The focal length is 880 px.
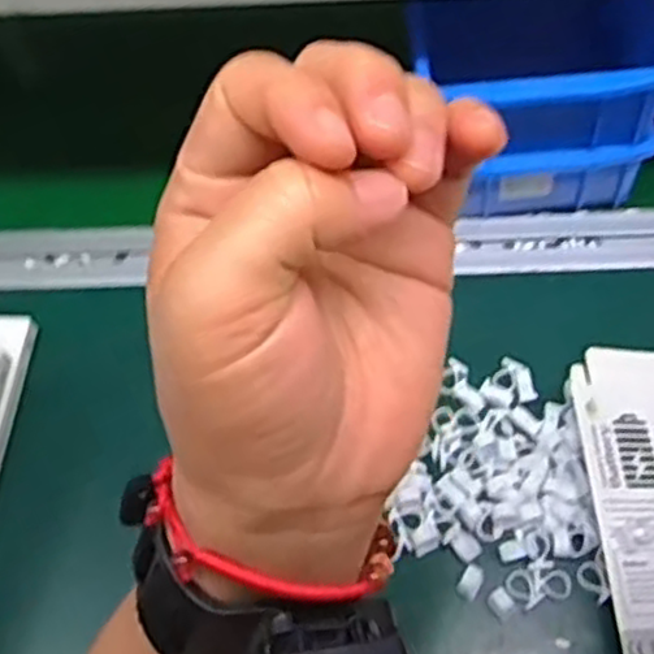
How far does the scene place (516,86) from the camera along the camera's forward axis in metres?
0.441

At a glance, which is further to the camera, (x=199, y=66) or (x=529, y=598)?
(x=199, y=66)

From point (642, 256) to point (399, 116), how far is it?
362 millimetres

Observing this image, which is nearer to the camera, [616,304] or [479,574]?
[479,574]

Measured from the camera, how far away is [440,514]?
0.437 m

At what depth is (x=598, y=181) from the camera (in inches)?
19.75

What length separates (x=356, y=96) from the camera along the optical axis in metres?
0.189

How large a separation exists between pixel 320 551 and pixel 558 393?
0.866 ft

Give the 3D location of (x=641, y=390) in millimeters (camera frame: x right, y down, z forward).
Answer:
(161, 33, 443)

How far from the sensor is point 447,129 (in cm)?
20.4

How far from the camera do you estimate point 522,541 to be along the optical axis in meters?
0.432

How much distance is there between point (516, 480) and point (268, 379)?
279 mm

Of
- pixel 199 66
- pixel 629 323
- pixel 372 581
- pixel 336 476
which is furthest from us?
pixel 199 66

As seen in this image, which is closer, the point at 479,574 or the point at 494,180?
the point at 479,574

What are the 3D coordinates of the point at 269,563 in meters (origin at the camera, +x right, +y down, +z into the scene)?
(-0.014, 0.059, 0.224)

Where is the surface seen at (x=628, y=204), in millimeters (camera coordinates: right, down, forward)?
(186, -75, 525)

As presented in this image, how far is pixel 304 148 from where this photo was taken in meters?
0.182

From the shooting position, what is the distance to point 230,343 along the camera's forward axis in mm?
183

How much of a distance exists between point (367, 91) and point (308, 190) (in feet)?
0.094

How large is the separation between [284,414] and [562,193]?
366 millimetres

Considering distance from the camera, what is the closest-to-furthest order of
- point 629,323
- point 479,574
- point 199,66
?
point 479,574 < point 629,323 < point 199,66

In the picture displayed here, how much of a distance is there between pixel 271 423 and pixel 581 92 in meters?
0.311

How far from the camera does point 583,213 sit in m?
0.524
